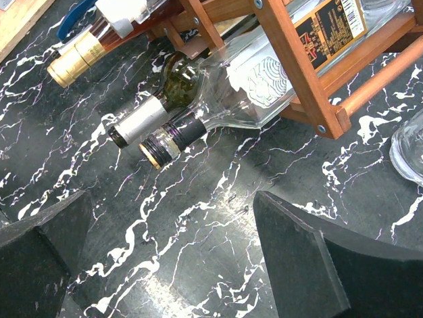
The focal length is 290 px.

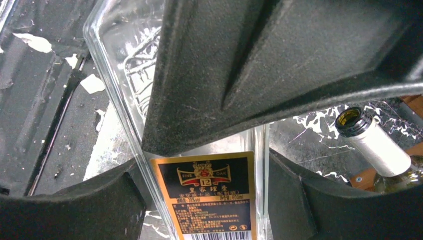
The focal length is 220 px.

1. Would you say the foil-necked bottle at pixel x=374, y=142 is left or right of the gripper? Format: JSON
{"value": "right"}
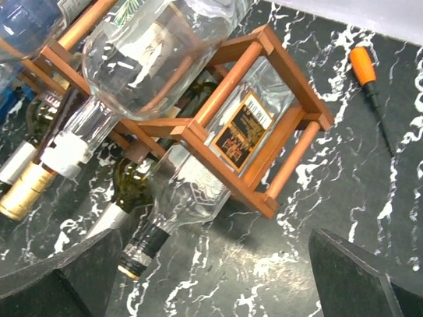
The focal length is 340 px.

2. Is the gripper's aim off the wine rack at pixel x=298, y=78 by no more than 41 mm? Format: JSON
{"value": false}
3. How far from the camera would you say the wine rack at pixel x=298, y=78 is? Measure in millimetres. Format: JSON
{"value_mm": 323}
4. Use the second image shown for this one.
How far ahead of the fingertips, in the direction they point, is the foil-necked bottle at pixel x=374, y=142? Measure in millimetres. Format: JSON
{"value_mm": 21}
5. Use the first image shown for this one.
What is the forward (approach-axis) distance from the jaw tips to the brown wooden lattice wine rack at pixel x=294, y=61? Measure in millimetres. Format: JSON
{"value_mm": 94}
